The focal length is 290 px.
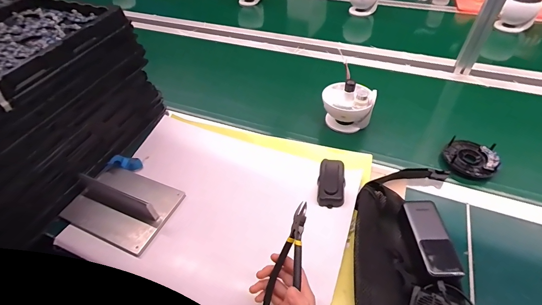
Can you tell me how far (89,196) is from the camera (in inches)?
23.60

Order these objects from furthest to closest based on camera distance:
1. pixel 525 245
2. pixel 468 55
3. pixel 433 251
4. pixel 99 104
pixel 468 55
pixel 99 104
pixel 525 245
pixel 433 251

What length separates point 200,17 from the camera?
147.8 cm

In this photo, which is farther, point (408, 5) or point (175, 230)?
point (408, 5)

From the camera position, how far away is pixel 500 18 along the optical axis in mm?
1021

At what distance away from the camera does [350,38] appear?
124.3cm

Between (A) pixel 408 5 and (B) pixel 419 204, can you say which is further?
(A) pixel 408 5

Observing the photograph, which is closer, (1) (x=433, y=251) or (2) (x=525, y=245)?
(1) (x=433, y=251)

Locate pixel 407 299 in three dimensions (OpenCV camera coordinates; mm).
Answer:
(195, 208, 415)

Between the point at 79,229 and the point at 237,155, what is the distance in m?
0.331

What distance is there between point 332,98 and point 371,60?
0.350 m

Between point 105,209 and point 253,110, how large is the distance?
484mm

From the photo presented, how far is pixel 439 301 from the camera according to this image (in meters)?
0.398

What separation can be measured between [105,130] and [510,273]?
30.80 inches

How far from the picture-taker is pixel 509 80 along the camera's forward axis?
0.814 m

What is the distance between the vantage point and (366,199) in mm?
529

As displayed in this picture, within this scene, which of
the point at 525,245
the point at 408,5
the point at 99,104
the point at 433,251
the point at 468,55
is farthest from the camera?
the point at 408,5

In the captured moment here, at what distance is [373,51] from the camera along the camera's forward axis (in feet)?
3.264

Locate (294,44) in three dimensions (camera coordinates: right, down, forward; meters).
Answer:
(0.082, -0.374, 1.013)

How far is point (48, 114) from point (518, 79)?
3.648ft

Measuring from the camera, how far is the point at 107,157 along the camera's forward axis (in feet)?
2.117

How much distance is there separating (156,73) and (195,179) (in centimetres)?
29.0

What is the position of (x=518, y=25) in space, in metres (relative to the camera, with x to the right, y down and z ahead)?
(0.858, -0.441, 1.010)
